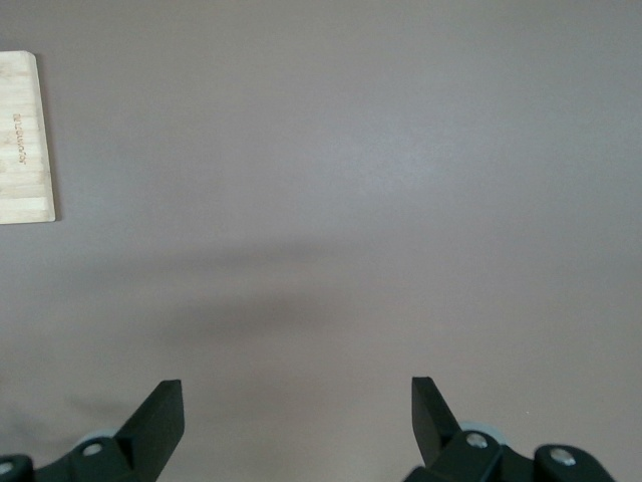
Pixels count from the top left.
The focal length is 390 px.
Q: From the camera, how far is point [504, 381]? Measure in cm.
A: 59.4 cm
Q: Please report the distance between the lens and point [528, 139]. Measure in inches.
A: 21.8 in
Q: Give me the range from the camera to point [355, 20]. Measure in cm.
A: 54.0 cm
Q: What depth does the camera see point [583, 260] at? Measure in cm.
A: 57.2 cm
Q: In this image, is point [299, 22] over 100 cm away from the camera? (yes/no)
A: no
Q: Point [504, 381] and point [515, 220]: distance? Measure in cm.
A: 24.7 cm
